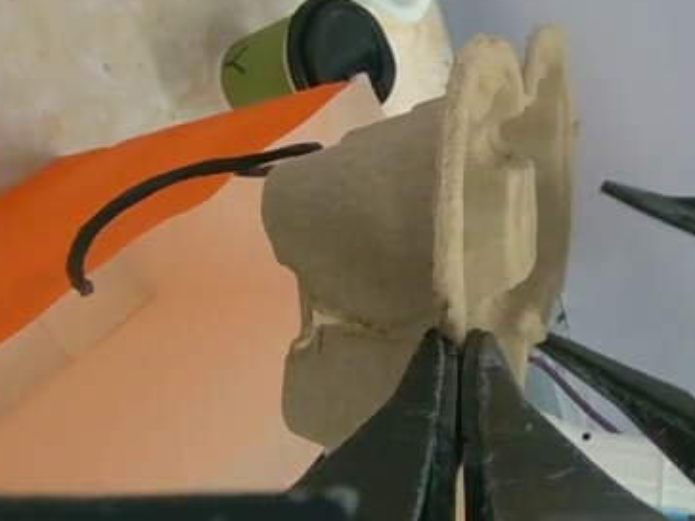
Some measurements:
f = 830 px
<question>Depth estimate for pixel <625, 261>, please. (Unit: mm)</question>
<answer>888 millimeters</answer>
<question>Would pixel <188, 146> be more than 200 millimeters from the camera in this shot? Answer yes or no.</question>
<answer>yes</answer>
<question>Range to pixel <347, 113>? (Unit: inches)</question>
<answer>14.2 inches</answer>
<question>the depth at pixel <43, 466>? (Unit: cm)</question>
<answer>50.5 centimeters</answer>
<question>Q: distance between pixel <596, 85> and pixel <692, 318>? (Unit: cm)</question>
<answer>27.5 centimeters</answer>
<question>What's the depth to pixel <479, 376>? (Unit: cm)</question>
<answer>11.3 centimeters</answer>
